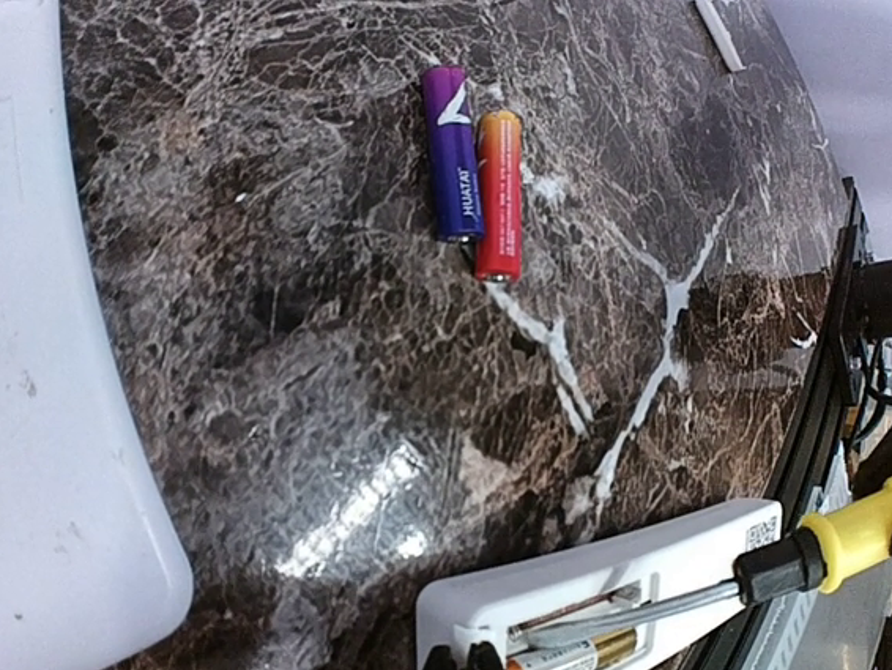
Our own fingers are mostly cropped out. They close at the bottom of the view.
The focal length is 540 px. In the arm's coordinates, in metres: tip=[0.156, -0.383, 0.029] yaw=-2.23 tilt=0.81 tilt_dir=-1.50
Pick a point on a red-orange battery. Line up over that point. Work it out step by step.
Red-orange battery: at (498, 259)
Going straight down, the gripper lands at: (411, 637)
Gap right in the image ~ 0.019 m
Gap up in the image ~ 0.082 m
Image right, in the arm's axes = (cos(yaw), sin(yaw)) = (cos(-2.23), sin(-2.23)) = (-0.612, -0.790)
Image up, in the arm's axes = (-sin(yaw), cos(yaw)) = (0.790, -0.612)
Move = gap right * image right + gap up * image up = 0.019 * (-0.612, -0.790) + 0.082 * (0.790, -0.612) = (0.053, -0.065) m
New position = tip + move = (0.156, -0.383) + (0.053, -0.065) = (0.209, -0.448) m
Length of the move = sqrt(0.053**2 + (-0.065)**2) = 0.084 m
Lined up already (within 0.02 m)? 0.084 >= 0.02, so no
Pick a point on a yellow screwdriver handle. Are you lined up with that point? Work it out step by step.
Yellow screwdriver handle: at (854, 533)
Going straight down, the gripper lands at: (411, 637)
Gap right in the image ~ 0.067 m
Gap up in the image ~ 0.019 m
Image right, in the arm's axes = (cos(yaw), sin(yaw)) = (cos(-2.23), sin(-2.23)) = (-0.612, -0.790)
Image up, in the arm's axes = (-sin(yaw), cos(yaw)) = (0.790, -0.612)
Move = gap right * image right + gap up * image up = 0.067 * (-0.612, -0.790) + 0.019 * (0.790, -0.612) = (-0.026, -0.065) m
New position = tip + move = (0.156, -0.383) + (-0.026, -0.065) = (0.130, -0.448) m
Length of the move = sqrt((-0.026)**2 + (-0.065)**2) = 0.070 m
Lined up (within 0.02 m)? 0.070 >= 0.02, so no
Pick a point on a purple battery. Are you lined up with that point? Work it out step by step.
Purple battery: at (445, 89)
Going straight down, the gripper lands at: (411, 637)
Gap right in the image ~ 0.005 m
Gap up in the image ~ 0.121 m
Image right, in the arm's axes = (cos(yaw), sin(yaw)) = (cos(-2.23), sin(-2.23)) = (-0.612, -0.790)
Image up, in the arm's axes = (-sin(yaw), cos(yaw)) = (0.790, -0.612)
Move = gap right * image right + gap up * image up = 0.005 * (-0.612, -0.790) + 0.121 * (0.790, -0.612) = (0.093, -0.078) m
New position = tip + move = (0.156, -0.383) + (0.093, -0.078) = (0.249, -0.461) m
Length of the move = sqrt(0.093**2 + (-0.078)**2) = 0.121 m
Lined up (within 0.02 m)? 0.121 >= 0.02, so no
